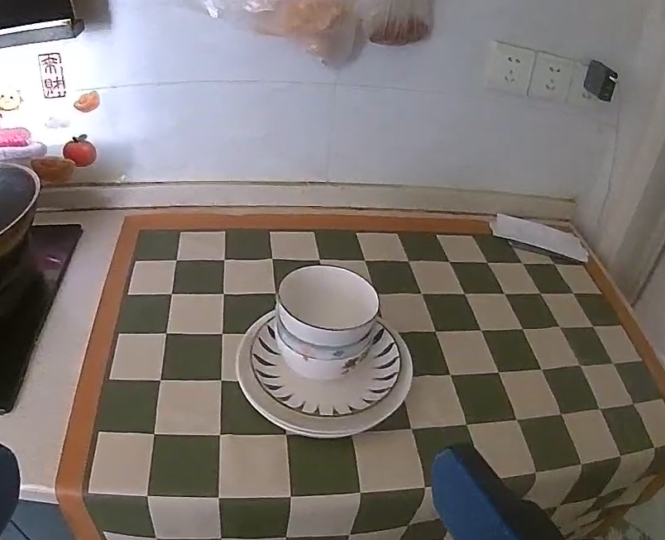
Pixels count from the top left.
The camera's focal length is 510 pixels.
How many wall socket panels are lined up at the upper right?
There are three socket panels in the row.

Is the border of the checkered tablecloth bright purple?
No, the border of the checkered tablecloth is orange-brown.

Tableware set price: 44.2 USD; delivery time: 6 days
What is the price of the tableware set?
The tableware set is priced at 44.2 USD.

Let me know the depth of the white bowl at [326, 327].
50.2cm

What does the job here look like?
It looks like dishes are being stacked or tidied on the counter.

